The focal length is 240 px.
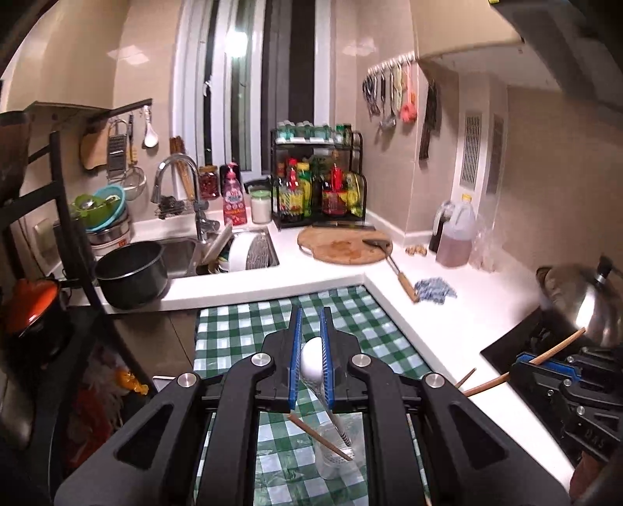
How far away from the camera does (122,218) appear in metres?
0.811

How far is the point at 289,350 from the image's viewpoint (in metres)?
0.085

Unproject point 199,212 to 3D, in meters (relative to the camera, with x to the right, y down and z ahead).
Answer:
(-0.459, -0.165, 0.890)

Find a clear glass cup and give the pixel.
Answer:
(335, 463)

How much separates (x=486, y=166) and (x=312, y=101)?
86.0 centimetres

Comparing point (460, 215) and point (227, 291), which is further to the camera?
point (460, 215)

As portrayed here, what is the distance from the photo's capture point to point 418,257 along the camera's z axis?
0.790 meters

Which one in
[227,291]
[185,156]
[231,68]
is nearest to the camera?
[227,291]

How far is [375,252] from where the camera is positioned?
2.588ft

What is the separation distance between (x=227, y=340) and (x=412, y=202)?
2.363ft

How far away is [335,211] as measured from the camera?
41.20 inches

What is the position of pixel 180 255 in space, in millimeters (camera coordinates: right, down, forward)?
(-510, 8, 828)

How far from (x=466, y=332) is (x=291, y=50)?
4.440ft

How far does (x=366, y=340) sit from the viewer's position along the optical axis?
52.6 cm

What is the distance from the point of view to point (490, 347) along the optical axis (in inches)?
15.38

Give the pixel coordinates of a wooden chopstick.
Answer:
(562, 345)

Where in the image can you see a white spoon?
(310, 364)

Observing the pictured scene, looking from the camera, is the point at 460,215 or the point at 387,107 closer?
the point at 460,215

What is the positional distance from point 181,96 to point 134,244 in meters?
0.781

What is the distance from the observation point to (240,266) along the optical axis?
0.718 meters
